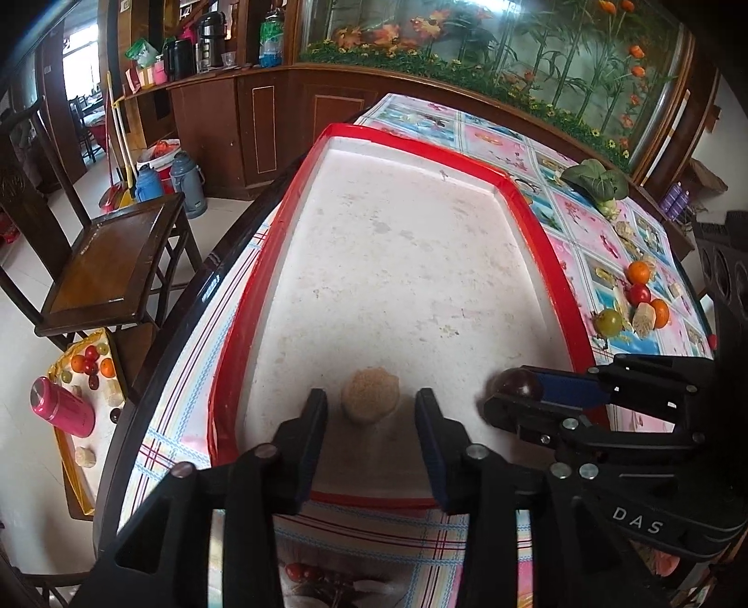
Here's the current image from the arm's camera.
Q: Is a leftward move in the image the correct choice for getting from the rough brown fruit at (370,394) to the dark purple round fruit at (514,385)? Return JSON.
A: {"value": "no"}
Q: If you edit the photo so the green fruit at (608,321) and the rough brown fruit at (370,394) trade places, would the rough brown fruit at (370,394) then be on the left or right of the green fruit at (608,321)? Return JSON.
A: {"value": "right"}
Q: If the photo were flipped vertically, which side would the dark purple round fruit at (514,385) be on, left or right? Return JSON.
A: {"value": "right"}
